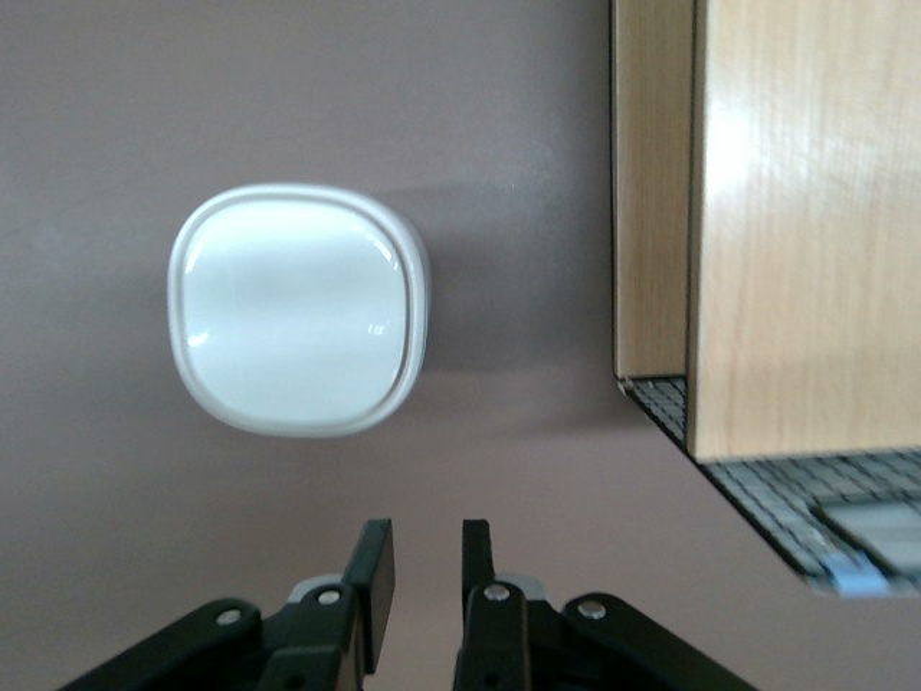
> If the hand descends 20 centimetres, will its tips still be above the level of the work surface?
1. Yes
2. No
1. Yes
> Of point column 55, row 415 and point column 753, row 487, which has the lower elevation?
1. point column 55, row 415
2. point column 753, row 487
1. point column 55, row 415
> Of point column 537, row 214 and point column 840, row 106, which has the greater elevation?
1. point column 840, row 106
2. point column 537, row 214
1. point column 840, row 106
